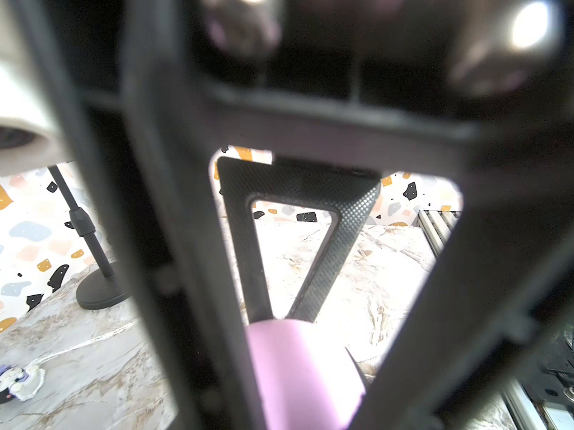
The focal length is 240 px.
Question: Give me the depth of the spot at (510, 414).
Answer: 9.9 inches.

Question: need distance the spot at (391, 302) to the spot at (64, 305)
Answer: 22.2 inches.

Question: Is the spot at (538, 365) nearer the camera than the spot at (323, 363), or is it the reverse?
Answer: The spot at (323, 363).

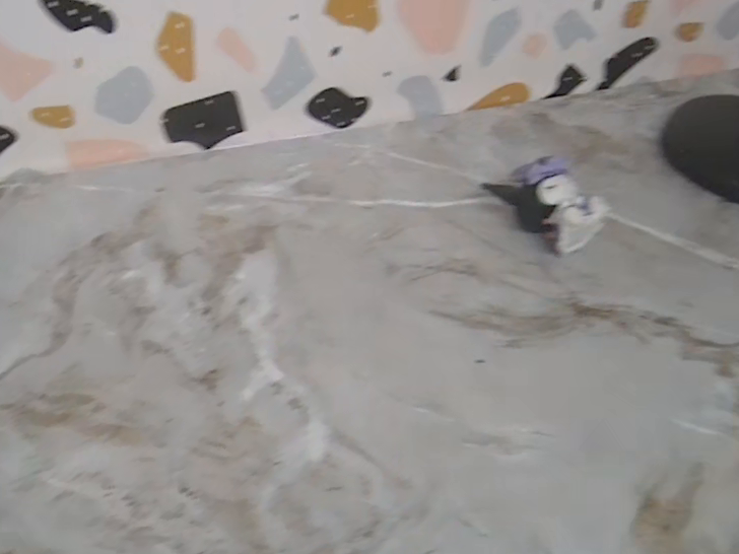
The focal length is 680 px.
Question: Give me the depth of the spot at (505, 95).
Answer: 23.4 inches.

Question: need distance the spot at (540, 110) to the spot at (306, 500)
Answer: 14.7 inches.

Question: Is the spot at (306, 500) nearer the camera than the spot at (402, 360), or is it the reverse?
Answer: The spot at (306, 500).

